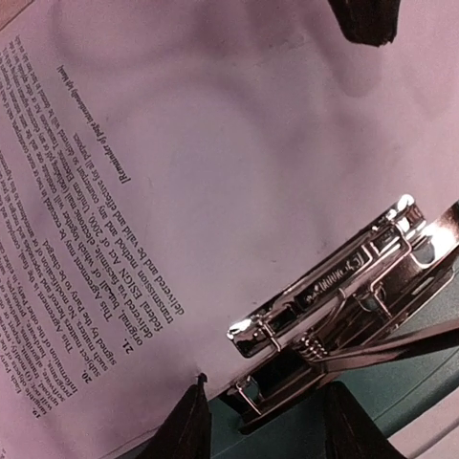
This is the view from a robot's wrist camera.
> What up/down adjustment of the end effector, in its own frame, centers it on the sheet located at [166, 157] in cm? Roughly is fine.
up: 6
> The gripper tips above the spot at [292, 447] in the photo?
yes
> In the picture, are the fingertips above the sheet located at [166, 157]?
no
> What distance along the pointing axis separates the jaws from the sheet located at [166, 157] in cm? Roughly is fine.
5
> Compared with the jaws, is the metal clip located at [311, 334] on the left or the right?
right
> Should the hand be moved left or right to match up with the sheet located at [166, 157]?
left
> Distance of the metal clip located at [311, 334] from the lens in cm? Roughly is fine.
10
